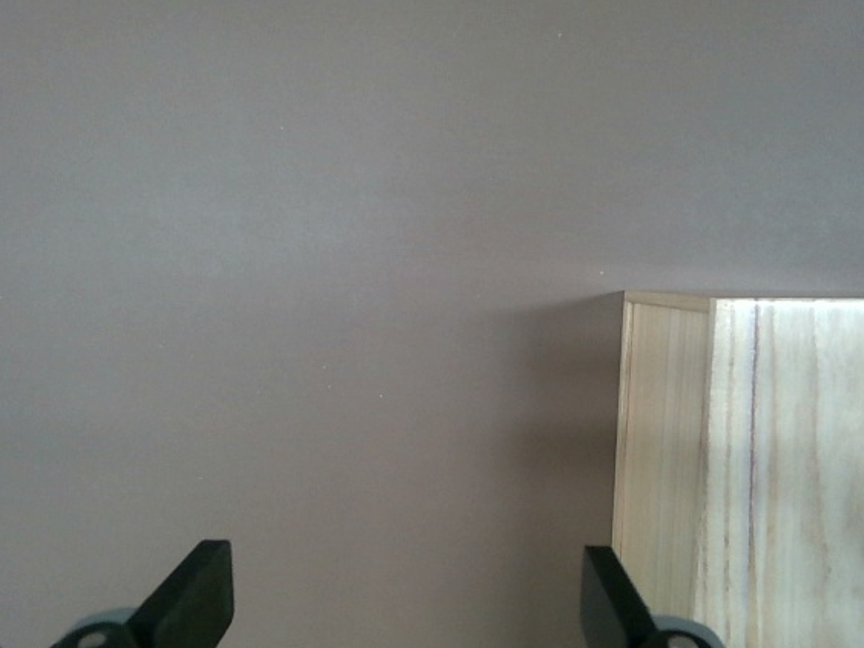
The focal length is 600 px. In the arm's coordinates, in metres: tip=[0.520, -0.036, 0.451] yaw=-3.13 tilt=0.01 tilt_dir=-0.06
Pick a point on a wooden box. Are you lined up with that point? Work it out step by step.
Wooden box: pixel (778, 472)
Going straight down, the gripper lands at: (439, 377)
Gap right in the image ≈ 0.240 m
Gap up in the image ≈ -0.045 m
Image right, in the arm's axes = (cos(yaw), sin(yaw)) = (cos(-3.13), sin(-3.13)) = (-1.000, -0.012)
Image up, in the arm's axes = (-sin(yaw), cos(yaw)) = (0.012, -1.000)
Move = gap right × image right + gap up × image up = 0.240 × (-1.000, -0.012) + (-0.045) × (0.012, -1.000) = (-0.241, 0.042) m
New position = tip + move = (0.520, -0.036) + (-0.241, 0.042) = (0.279, 0.006) m
Distance to move = √((-0.241)² + 0.042²) = 0.245 m
Lined up (within 0.02 m)? 0.245 ≥ 0.02, so no
